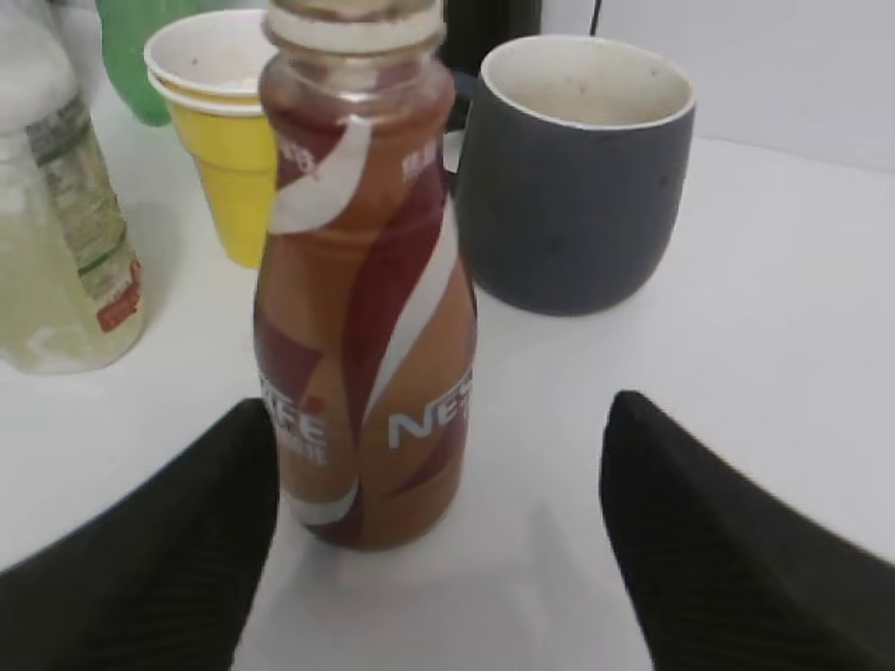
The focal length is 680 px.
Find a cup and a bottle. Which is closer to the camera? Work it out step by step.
Cup: pixel (576, 147), depth ≈ 22.4 cm
Bottle: pixel (365, 304), depth ≈ 13.9 cm
Depths: 13.9 < 22.4
Closer to the camera: bottle
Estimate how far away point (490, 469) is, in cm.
22.1
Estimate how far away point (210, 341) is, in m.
0.255
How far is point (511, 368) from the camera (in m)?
0.253
